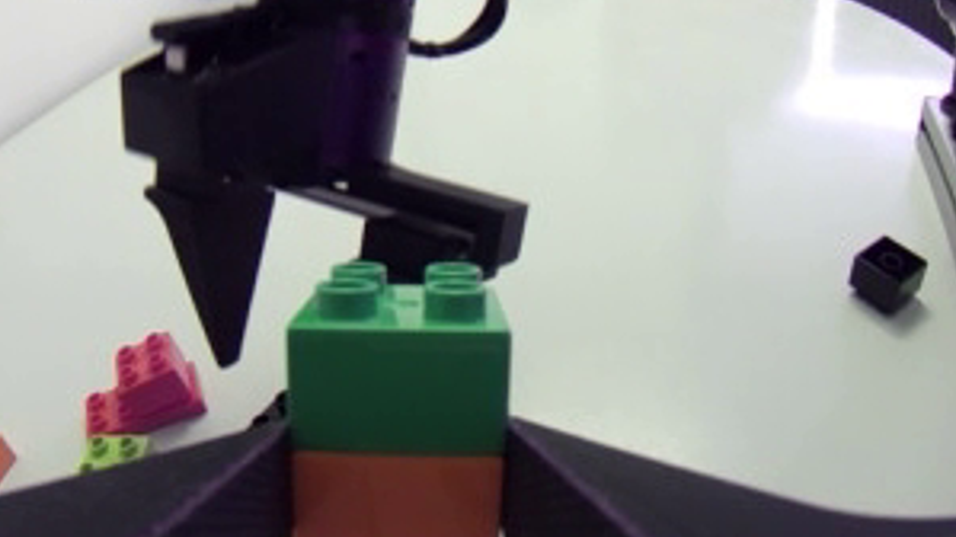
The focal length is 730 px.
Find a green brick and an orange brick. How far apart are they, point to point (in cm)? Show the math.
Green brick: at (401, 365), depth ≈ 10.1 cm
Orange brick: at (398, 506), depth ≈ 10.5 cm
Offset in the image plane ≈ 2.3 cm
Depth offset = 10.5 - 10.1 = 0.4 cm
Straight-line distance = √(offset in the image plane² + depth offset²) = √(2.3² + 0.4²) = 2.3 cm
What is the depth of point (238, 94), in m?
0.203
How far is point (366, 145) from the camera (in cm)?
24.0
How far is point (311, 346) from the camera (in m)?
0.103
